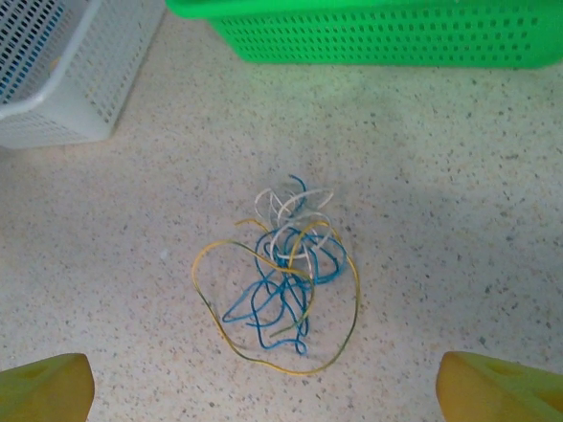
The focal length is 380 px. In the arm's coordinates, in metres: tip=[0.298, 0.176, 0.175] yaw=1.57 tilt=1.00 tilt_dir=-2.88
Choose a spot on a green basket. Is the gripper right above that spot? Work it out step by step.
Green basket: at (394, 33)
Going straight down, the gripper lands at: (365, 407)
Error right in the image ≈ 0.065 m
Error up in the image ≈ 0.247 m
Image right, in the arm's axes = (cos(yaw), sin(yaw)) = (cos(1.57), sin(1.57)) = (0.001, 1.000)
Image up, in the arm's axes = (-sin(yaw), cos(yaw)) = (-1.000, 0.001)
Move = error right * image right + error up * image up = 0.065 * (0.001, 1.000) + 0.247 * (-1.000, 0.001) = (-0.247, 0.065) m
New position = tip + move = (0.298, 0.176) + (-0.247, 0.065) = (0.051, 0.241) m
Length of the move = sqrt((-0.247)^2 + 0.065^2) = 0.255 m
Lined up (within 0.02 m)? 0.255 >= 0.02, so no
